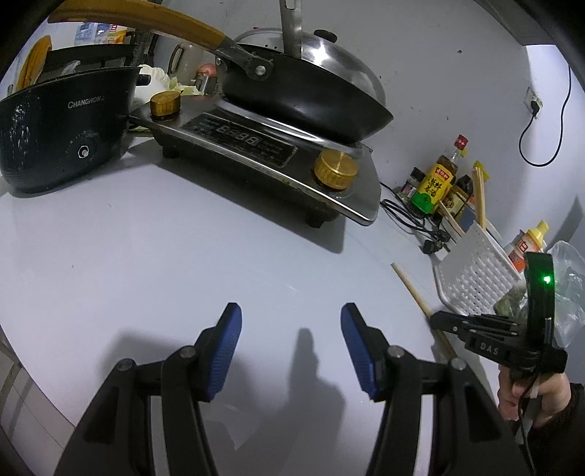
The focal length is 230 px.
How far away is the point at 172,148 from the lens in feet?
0.829

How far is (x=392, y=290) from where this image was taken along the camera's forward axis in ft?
0.796

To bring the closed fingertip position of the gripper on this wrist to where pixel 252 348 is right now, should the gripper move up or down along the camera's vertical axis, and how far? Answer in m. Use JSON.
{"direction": "down", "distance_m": 0.030}

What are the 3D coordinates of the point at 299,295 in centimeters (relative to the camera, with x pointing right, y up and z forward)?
(0.8, -3.8, 18.5)

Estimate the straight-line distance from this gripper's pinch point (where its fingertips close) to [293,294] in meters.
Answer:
0.053

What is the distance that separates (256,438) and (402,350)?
0.306ft

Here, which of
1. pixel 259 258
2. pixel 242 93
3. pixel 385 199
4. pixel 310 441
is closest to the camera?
pixel 310 441

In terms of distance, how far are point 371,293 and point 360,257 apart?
0.055 meters

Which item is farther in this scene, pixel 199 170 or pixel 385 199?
pixel 385 199

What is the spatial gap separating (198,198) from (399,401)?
243 millimetres

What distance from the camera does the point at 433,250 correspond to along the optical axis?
37.5cm

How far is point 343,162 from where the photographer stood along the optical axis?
0.631ft

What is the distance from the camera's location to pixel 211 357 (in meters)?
0.072

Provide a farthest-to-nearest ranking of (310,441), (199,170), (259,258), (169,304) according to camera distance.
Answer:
(199,170) > (259,258) > (169,304) > (310,441)

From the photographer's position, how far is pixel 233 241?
202 millimetres

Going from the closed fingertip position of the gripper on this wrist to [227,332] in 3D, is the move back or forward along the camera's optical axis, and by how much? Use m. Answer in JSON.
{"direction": "back", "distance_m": 0.040}

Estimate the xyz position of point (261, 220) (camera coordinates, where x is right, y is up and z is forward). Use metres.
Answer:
(-0.031, 0.032, 0.241)

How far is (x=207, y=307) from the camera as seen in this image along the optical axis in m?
0.144

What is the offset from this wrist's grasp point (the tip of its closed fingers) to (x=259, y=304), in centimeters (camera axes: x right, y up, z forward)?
(-2.2, -0.6, 3.3)

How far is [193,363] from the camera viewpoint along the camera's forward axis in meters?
0.068

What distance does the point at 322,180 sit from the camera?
196mm

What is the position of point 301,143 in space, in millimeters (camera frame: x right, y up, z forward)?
(14, 127, 246)

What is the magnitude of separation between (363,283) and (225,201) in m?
0.177

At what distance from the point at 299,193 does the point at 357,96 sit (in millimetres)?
142

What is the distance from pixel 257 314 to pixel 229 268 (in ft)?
0.149

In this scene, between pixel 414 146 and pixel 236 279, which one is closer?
pixel 236 279
